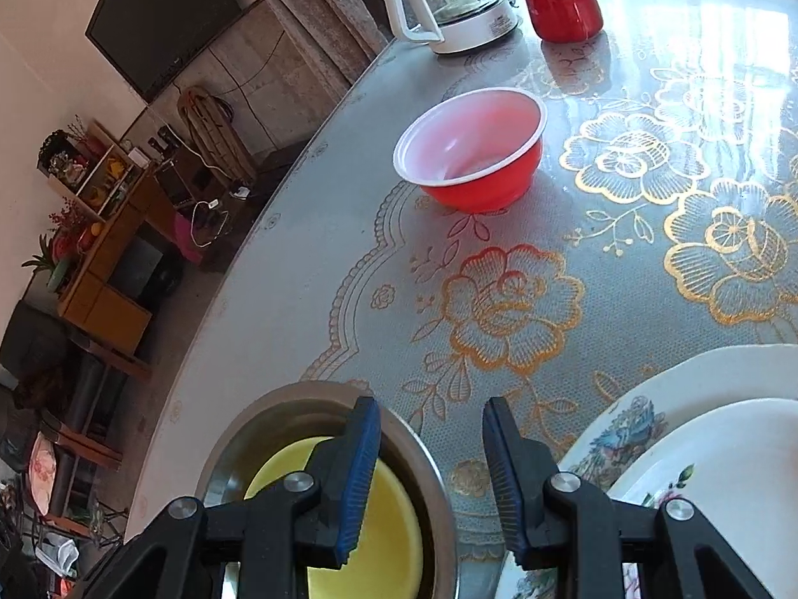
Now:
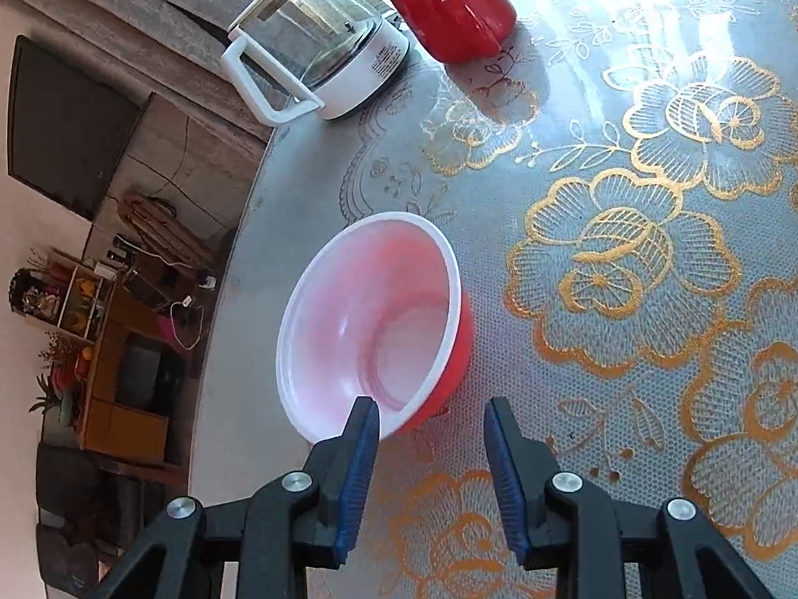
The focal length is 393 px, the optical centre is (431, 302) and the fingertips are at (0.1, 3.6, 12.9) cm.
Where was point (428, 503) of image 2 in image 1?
[480, 265]
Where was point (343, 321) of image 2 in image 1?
[452, 142]
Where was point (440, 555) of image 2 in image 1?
[480, 302]
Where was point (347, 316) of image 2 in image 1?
[456, 139]
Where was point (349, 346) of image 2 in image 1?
[446, 162]
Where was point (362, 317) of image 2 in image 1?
[462, 147]
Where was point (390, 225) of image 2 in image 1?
[501, 93]
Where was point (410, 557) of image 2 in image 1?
[453, 305]
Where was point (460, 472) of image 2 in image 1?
[510, 246]
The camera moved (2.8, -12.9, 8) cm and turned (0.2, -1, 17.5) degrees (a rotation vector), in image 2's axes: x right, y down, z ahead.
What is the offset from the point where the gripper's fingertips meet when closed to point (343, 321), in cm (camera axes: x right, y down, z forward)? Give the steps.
Match in image 1: (452, 142)
Lens distortion: small
Without the rotation = (452, 142) rotated by (-0.2, 1, -17.5) degrees = (410, 144)
Parallax in y = 144 - 321 = -177 px
Pixels from centre = 144 - 302 = -158 px
Depth = (focal length * move down - pixels from centre * move ahead) / parallax = (393 * (-12.9) - (-158) * 8) / (-177) = (-5069.7 - (-1264)) / (-177) = -3805.7 / (-177) = 21.5 cm
Right of the camera = (x - centre x) * depth / focal length = (343 - 431) * 21.5 / 393 = -4.8 cm
Down from the camera = (y - centre y) * depth / focal length = (321 - 302) * 21.5 / 393 = 1.0 cm
From the fingertips = (right, down, depth) - fingertips = (-4.8, 1.0, 21.5) - (0.1, 3.6, 12.9) = (-4.9, -2.6, 8.6) cm
If I closed now, would that point be between the fingertips? no
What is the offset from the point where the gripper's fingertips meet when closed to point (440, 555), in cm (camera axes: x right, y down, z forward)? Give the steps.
Match in image 1: (480, 302)
Lens distortion: too large to triangulate
Depth by eye ≈ 15.9 cm
Right of the camera ≈ 0.4 cm
Down from the camera ≈ 12.1 cm
From the fingertips = (right, down, depth) - fingertips = (0.4, 12.1, 15.9) - (0.1, 3.6, 12.9) = (0.3, 8.5, 3.0) cm
If I closed now, would that point be between the fingertips? no
